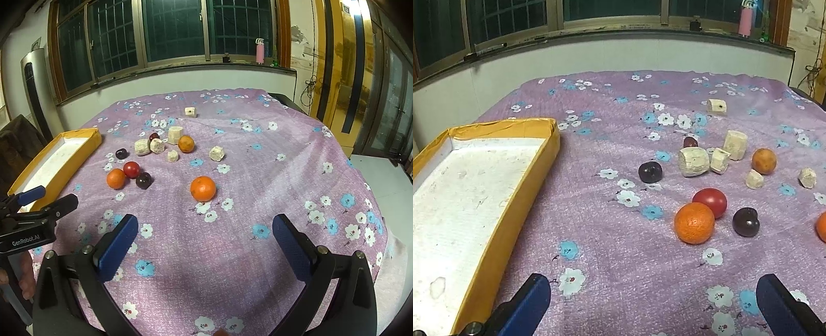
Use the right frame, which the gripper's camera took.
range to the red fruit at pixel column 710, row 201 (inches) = 8.0
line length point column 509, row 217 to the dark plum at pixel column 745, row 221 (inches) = 7.9
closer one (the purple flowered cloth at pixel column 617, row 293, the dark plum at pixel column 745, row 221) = purple flowered cloth
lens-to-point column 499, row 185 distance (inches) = 10.9
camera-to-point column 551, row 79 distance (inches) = 24.3
